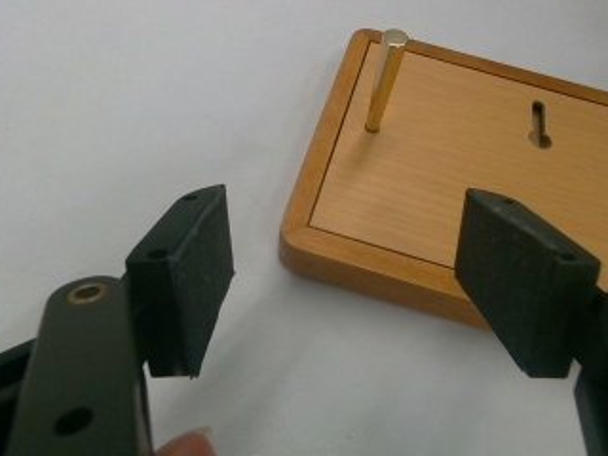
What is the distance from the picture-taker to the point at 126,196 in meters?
0.156

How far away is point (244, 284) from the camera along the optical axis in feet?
0.465

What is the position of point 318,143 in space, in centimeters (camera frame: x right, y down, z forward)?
(0.5, -3.1, 15.3)

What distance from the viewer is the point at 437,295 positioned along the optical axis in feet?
0.424

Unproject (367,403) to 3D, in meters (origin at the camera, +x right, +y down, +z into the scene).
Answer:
(0.020, 0.054, 0.125)

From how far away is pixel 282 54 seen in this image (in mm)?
207

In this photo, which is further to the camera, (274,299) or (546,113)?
(546,113)

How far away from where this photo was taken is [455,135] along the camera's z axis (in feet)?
0.520

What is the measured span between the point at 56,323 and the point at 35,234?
0.098m

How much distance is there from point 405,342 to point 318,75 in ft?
0.439

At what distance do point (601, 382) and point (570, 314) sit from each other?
13mm

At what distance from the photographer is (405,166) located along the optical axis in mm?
150

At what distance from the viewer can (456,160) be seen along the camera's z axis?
0.152 m

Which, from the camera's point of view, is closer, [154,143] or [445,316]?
[445,316]

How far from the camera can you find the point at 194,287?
3.17 inches

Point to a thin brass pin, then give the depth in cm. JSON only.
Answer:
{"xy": [384, 80], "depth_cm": 14.1}

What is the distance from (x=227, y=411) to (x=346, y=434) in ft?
0.117

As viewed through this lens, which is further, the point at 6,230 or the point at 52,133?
the point at 52,133
